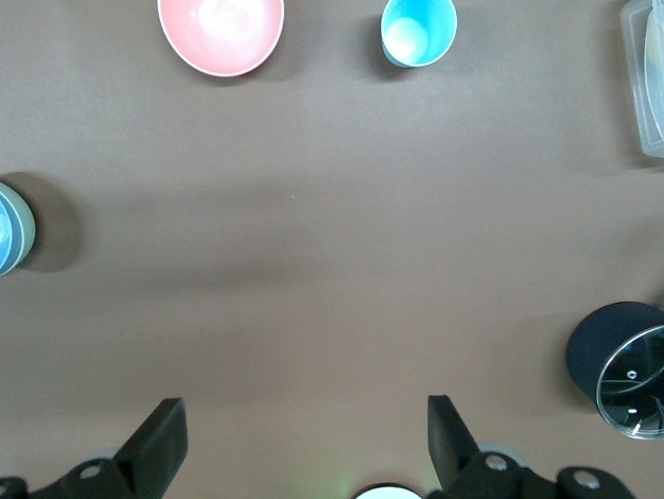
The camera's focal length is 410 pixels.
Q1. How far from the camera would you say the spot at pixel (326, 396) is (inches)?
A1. 24.9in, roughly.

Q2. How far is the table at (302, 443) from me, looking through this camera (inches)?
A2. It's roughly 25.9in from the lens.

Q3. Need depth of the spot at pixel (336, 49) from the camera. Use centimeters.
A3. The camera is 49.5cm from the spot at pixel (336, 49).

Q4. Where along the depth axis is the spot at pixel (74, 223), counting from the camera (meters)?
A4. That's 0.562m.

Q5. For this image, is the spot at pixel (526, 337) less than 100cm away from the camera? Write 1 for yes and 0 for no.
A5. 1

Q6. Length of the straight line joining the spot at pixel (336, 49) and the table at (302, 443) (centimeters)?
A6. Around 58.0cm.

